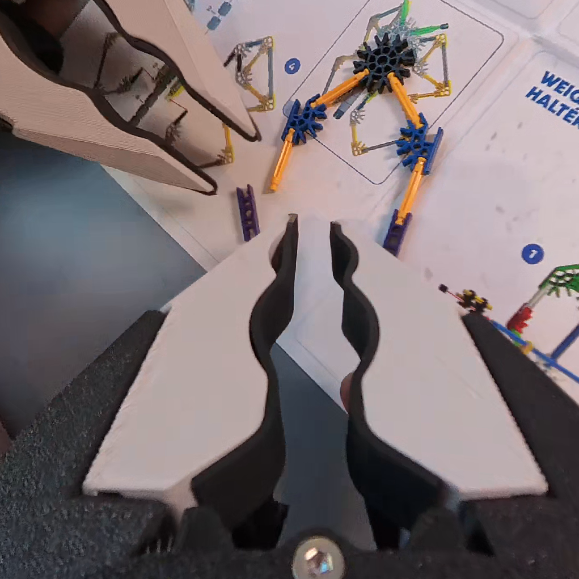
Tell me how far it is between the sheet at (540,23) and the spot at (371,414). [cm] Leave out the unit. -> 15.8
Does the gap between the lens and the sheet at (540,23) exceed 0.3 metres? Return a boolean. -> False
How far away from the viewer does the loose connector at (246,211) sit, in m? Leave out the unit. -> 0.183
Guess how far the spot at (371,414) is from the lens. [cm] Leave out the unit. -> 7.5
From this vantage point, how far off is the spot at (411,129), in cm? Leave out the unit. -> 16.1
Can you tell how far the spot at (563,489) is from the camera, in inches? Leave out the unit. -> 2.5
